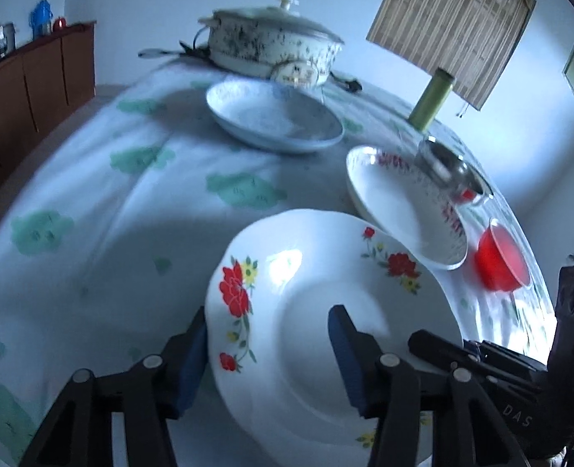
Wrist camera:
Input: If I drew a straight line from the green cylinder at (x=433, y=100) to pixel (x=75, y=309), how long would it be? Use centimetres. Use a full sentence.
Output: The distance of the green cylinder at (x=433, y=100) from pixel (x=75, y=309) is about 74.7 centimetres.
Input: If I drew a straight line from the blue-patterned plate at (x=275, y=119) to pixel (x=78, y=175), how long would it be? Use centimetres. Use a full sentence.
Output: The distance of the blue-patterned plate at (x=275, y=119) from pixel (x=78, y=175) is about 24.6 centimetres.
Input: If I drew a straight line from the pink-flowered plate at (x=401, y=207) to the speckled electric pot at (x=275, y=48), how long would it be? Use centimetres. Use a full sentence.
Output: The distance of the pink-flowered plate at (x=401, y=207) from the speckled electric pot at (x=275, y=48) is about 33.4 centimetres.
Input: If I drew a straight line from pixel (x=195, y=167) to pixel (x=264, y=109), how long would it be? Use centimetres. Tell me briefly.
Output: The distance of pixel (x=195, y=167) from pixel (x=264, y=109) is about 15.8 centimetres.
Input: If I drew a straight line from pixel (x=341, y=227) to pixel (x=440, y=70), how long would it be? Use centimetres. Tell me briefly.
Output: The distance of pixel (x=341, y=227) from pixel (x=440, y=70) is about 59.2 centimetres.
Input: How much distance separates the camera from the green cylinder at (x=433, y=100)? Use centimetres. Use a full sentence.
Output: In this image, the depth of the green cylinder at (x=433, y=100) is roughly 50.7 centimetres.
